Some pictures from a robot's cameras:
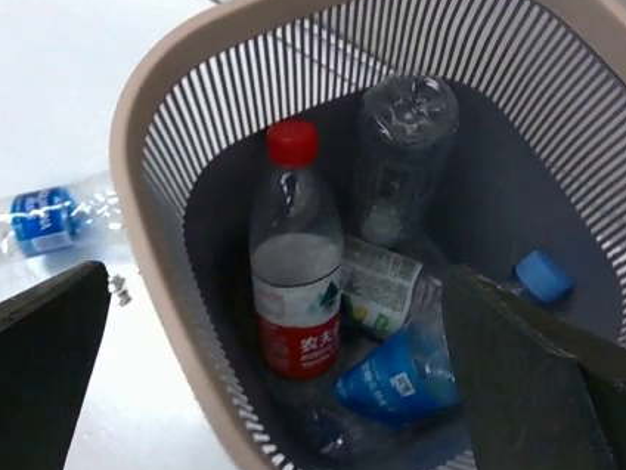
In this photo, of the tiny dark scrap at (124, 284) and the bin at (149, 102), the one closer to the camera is the bin.
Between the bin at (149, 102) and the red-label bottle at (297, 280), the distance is 16.8 centimetres.
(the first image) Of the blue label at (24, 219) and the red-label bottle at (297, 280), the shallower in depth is the red-label bottle.
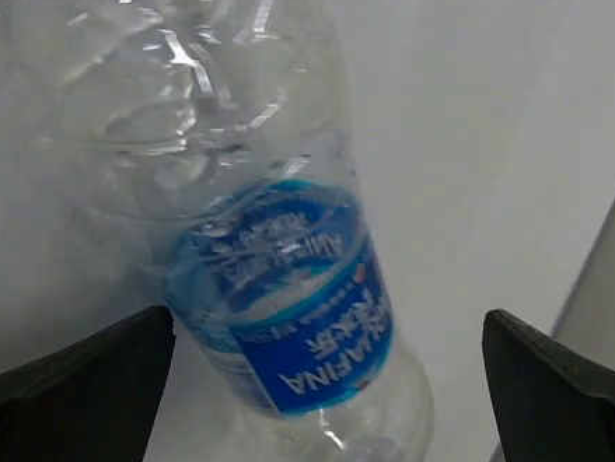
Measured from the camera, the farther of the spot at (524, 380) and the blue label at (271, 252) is the blue label at (271, 252).
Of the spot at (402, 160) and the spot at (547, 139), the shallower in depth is the spot at (402, 160).
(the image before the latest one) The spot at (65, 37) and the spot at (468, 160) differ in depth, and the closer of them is the spot at (468, 160).
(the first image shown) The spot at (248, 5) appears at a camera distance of 27.0 centimetres.
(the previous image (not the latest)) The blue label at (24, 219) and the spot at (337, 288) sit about 27.6 centimetres from each other.
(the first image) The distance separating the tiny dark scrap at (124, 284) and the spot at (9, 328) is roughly 44.7 centimetres.
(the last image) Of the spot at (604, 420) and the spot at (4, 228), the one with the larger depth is the spot at (4, 228).
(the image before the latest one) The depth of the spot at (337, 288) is 41.5 centimetres.
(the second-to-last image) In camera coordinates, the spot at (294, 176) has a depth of 36.0 centimetres.
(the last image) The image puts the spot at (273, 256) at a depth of 13.2 centimetres.
